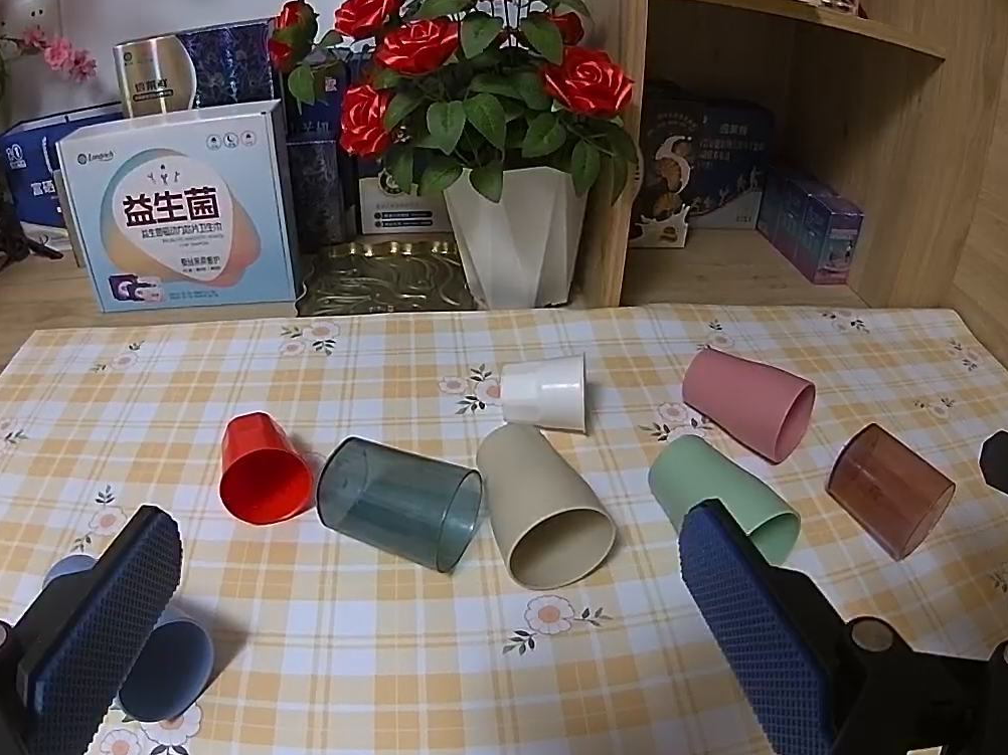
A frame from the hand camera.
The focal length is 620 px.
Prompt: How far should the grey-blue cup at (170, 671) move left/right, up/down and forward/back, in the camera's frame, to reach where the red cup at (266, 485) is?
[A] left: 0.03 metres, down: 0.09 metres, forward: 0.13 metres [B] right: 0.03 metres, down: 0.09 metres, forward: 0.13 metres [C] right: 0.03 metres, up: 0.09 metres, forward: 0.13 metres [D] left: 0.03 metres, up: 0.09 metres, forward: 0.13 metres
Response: [C]

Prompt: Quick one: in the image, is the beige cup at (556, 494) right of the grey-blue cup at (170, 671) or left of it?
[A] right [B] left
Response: [A]

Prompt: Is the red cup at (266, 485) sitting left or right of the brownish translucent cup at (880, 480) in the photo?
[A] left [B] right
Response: [A]

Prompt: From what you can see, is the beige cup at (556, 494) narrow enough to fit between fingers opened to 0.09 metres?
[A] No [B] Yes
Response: [B]

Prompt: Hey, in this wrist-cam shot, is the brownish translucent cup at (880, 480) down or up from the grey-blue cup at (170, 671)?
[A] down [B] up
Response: [B]

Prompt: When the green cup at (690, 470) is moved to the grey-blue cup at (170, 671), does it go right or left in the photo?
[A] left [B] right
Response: [A]

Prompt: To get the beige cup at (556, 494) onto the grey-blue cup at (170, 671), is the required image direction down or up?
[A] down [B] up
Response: [A]

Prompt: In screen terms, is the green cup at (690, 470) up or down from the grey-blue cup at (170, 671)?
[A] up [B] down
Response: [A]

